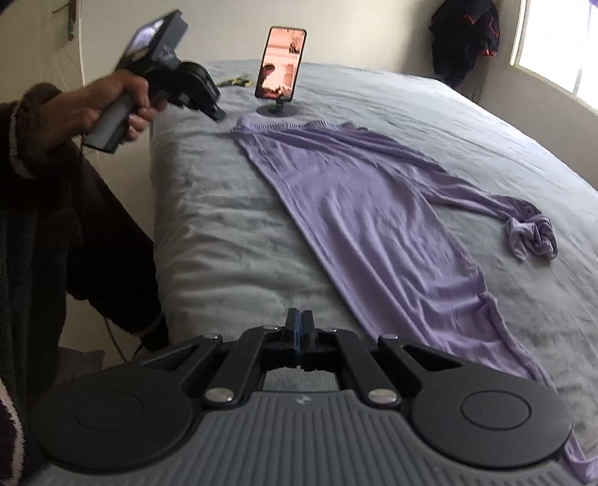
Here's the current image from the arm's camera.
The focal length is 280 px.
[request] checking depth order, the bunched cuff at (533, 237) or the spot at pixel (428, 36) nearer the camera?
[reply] The bunched cuff at (533, 237)
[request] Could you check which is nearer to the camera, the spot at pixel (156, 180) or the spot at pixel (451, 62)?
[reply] The spot at pixel (156, 180)
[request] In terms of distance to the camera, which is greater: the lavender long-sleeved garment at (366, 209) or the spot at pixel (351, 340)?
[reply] The lavender long-sleeved garment at (366, 209)
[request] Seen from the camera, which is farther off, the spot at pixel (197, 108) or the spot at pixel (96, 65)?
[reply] The spot at pixel (96, 65)
